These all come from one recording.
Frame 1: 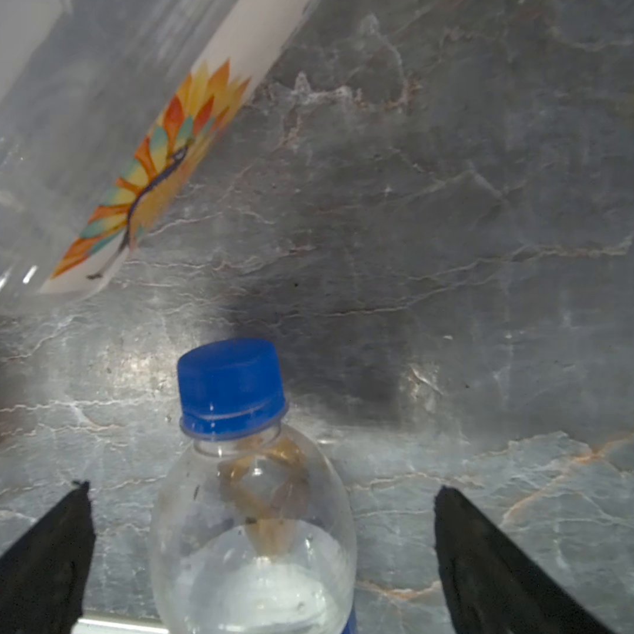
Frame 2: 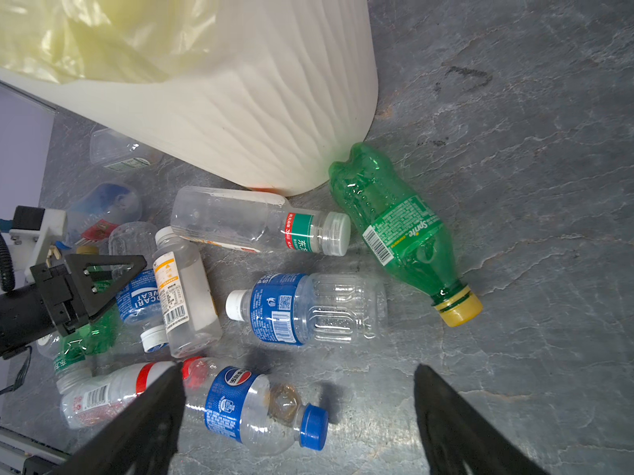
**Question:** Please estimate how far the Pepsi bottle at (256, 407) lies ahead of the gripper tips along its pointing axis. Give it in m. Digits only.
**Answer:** 0.091

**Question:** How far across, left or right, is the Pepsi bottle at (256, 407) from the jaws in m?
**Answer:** 0.038 left

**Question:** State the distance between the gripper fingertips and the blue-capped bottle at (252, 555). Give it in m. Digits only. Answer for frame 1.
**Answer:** 0.020

